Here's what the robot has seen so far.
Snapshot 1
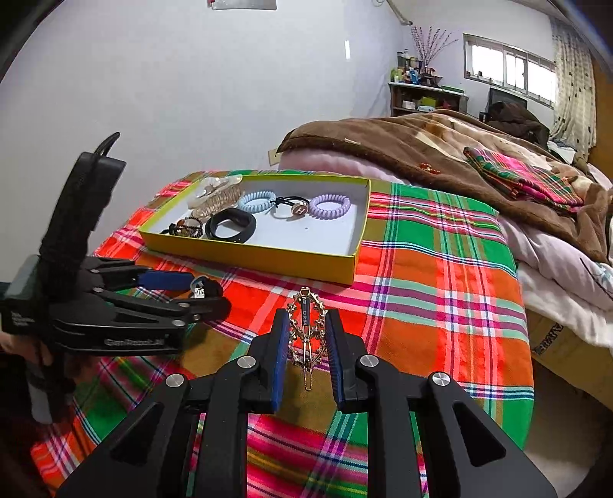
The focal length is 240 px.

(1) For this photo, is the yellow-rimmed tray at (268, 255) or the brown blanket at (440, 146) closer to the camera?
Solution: The yellow-rimmed tray.
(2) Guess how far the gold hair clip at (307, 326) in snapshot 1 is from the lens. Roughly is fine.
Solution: 128 millimetres.
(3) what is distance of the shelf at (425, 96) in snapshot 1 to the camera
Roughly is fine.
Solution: 1652 millimetres.
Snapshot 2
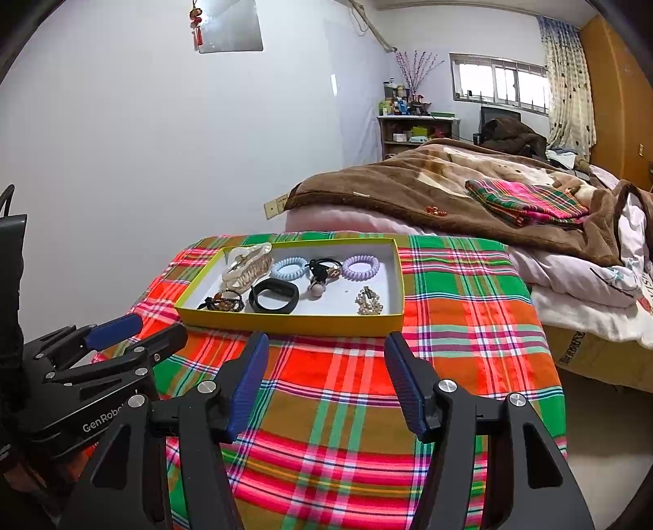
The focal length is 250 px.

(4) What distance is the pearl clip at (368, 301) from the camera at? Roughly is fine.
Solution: 291 millimetres.
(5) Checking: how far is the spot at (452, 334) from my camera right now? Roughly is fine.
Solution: 231 millimetres.
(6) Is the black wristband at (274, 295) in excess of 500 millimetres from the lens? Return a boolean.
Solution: False
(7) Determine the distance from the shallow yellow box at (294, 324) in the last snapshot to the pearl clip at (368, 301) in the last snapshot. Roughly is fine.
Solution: 93 millimetres.
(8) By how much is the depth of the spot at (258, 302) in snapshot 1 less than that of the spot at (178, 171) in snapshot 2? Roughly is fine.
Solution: 668 millimetres.
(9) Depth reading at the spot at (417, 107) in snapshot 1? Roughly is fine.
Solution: 1732 millimetres.
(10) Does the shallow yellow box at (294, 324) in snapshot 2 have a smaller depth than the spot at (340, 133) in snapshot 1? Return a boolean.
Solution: True
